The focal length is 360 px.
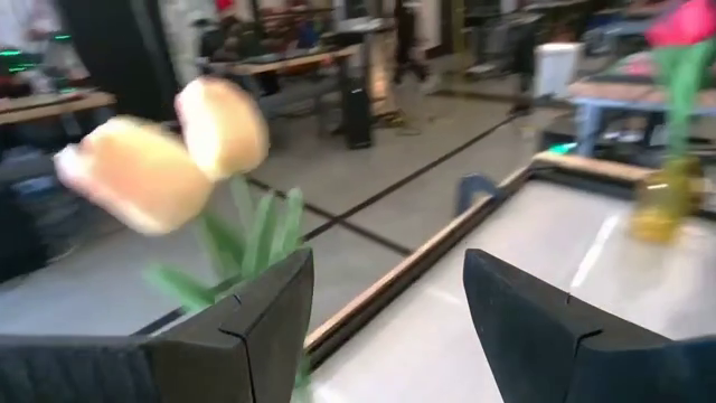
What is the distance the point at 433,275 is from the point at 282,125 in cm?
419.0

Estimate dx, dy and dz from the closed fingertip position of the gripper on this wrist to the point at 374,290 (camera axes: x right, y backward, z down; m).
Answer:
(0.009, -0.381, 0.097)

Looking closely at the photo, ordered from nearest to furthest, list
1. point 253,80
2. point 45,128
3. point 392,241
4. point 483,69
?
point 392,241
point 45,128
point 253,80
point 483,69

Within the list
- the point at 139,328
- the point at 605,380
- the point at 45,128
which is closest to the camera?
the point at 605,380

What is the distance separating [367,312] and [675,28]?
1.629ft

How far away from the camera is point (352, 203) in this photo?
2567 millimetres

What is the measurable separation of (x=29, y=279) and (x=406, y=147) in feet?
9.434

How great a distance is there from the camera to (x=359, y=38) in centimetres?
401.5

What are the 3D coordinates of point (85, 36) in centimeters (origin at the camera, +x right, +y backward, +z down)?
(-308.7, -403.0, -188.9)

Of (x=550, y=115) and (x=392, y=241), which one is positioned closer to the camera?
(x=392, y=241)

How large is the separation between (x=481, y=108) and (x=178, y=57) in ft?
12.904

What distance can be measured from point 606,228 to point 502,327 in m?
0.625

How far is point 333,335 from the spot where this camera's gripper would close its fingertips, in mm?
353

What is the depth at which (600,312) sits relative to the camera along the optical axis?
0.219 ft

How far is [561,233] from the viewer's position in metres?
0.585

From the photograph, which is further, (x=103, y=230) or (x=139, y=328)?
(x=103, y=230)

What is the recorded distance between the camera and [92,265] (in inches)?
84.38

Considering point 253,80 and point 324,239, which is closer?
point 324,239

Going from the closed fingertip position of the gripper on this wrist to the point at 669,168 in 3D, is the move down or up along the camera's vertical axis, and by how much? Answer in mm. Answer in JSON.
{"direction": "up", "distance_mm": 71}

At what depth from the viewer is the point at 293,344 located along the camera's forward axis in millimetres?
83

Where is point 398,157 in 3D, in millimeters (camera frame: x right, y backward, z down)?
(344, -3245, -422)

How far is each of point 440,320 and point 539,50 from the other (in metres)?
4.502

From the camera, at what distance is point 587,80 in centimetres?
158.6

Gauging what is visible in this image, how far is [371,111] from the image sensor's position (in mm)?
3501

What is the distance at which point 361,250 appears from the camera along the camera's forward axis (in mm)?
2063

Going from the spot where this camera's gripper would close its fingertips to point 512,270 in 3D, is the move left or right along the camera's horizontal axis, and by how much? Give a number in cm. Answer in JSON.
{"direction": "right", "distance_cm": 2.7}

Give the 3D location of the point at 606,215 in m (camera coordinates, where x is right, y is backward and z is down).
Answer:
(0.424, -0.618, 0.019)
